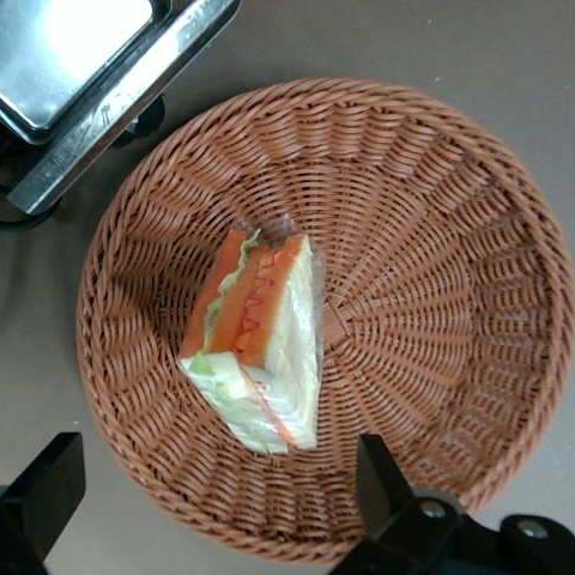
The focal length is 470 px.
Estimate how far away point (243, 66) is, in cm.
30.0
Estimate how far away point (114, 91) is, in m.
0.223
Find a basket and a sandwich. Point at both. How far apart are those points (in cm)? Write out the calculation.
Basket: pixel (448, 241), depth ≈ 30.6 cm
Sandwich: pixel (259, 344), depth ≈ 20.1 cm
Offset across the image ≈ 13.7 cm
Depth offset = 30.6 − 20.1 = 10.5 cm
Straight-line distance = √(offset across the image² + depth offset²) = √(13.7² + 10.5²) = 17.3 cm
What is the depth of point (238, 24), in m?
0.296
